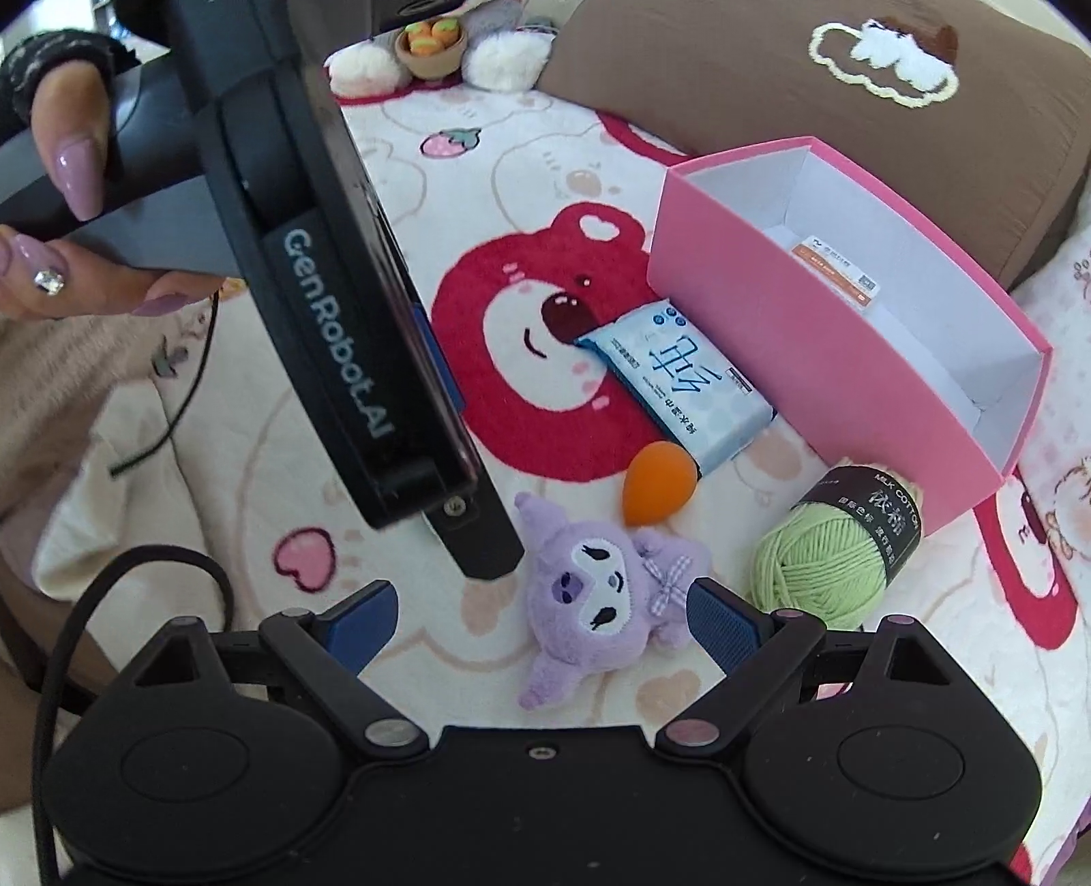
> Lowering the maximum range of a depth filter until one of the orange egg-shaped sponge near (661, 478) or the stuffed toy near (505, 56) is dropped, which goes first?
the stuffed toy
> Picture a shutter sliding up over the image from the bottom. Which gets covered first: the stuffed toy near (505, 56) or the orange egg-shaped sponge?
the orange egg-shaped sponge
> Would a stick that only spans the distance from the camera to the orange egg-shaped sponge be long enough to touch the stuffed toy near (505, 56) from the camera?
no
